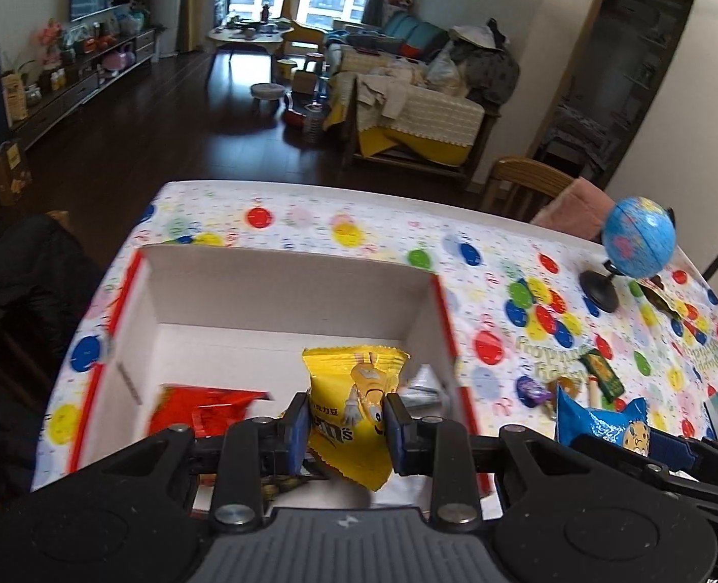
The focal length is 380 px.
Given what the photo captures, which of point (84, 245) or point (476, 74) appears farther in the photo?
point (476, 74)

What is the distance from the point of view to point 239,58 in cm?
346.0

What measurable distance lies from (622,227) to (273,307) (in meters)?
0.539

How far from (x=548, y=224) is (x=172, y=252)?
1002mm

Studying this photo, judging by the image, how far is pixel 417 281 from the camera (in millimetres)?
365

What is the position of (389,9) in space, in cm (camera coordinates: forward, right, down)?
(363.0, 39.1, -339.4)

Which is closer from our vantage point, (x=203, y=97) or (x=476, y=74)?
(x=476, y=74)

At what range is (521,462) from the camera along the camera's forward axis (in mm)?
76

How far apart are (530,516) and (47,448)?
0.387 m

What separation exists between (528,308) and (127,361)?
0.513 m

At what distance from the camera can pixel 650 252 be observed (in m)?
0.468

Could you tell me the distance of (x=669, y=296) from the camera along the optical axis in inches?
25.67

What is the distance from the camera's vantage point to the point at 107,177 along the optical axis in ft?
5.599

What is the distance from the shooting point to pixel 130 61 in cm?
265.5

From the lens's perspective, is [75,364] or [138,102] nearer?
[75,364]

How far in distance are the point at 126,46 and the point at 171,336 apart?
12.503 feet

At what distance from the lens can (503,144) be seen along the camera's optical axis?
6.970 feet

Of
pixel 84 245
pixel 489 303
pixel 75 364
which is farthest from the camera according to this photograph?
pixel 84 245

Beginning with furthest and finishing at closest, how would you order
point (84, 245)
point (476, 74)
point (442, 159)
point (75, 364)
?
1. point (442, 159)
2. point (476, 74)
3. point (84, 245)
4. point (75, 364)

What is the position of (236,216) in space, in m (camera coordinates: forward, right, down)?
(0.522, -0.175, -0.110)

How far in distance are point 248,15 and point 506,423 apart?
488.2 centimetres

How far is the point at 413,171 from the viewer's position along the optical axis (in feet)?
7.379

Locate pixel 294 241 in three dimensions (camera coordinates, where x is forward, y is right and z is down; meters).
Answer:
(0.511, -0.087, -0.069)
